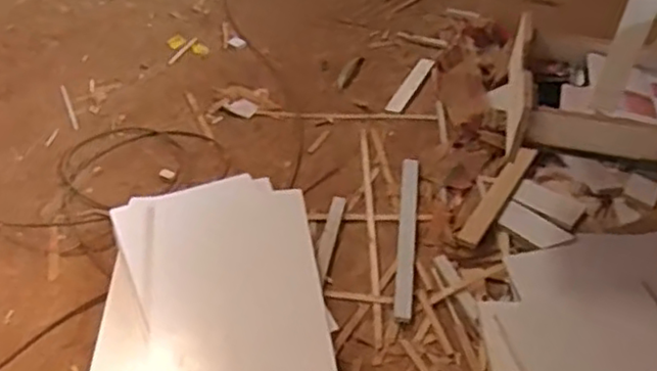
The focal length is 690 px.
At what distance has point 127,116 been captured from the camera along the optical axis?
2086 mm

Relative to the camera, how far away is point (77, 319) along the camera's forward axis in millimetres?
1550

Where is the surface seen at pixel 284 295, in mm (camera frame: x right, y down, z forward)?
(-89, 224, 1399)

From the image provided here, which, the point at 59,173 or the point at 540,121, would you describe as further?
the point at 59,173

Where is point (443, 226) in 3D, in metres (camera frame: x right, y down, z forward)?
(0.288, 0.102, 1.719)

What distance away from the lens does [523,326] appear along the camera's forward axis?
4.888 feet

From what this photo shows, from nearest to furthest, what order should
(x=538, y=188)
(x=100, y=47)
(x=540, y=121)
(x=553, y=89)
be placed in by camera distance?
(x=540, y=121) < (x=553, y=89) < (x=538, y=188) < (x=100, y=47)

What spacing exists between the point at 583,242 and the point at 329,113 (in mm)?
863

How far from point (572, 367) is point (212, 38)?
1586 mm

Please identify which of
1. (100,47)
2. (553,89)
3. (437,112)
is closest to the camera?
(553,89)

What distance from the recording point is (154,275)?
148.4 cm

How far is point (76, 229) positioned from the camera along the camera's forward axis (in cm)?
174.3

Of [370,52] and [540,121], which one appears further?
[370,52]

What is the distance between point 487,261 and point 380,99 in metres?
0.699

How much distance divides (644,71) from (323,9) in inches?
50.63

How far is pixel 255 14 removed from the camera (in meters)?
2.466

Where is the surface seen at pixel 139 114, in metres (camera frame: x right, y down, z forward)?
(-0.575, -0.215, 2.096)

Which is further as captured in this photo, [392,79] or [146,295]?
[392,79]

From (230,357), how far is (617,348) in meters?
0.771

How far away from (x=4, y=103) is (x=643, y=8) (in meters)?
1.772

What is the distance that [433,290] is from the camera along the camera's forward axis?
1.602m

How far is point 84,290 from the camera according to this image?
63.08 inches

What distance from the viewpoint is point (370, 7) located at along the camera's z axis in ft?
8.163
